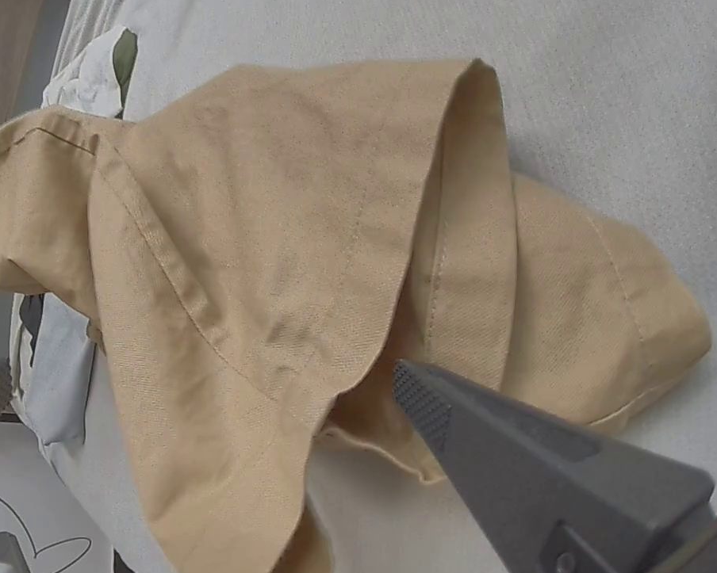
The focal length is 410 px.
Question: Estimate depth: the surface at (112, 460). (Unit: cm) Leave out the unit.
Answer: 36

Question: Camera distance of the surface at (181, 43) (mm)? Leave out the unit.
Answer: 320

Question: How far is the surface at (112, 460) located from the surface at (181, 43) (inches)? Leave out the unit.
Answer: 17

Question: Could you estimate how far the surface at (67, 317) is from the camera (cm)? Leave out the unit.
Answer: 43

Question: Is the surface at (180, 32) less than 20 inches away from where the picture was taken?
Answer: Yes

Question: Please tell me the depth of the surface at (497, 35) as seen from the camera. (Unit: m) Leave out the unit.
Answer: 0.15

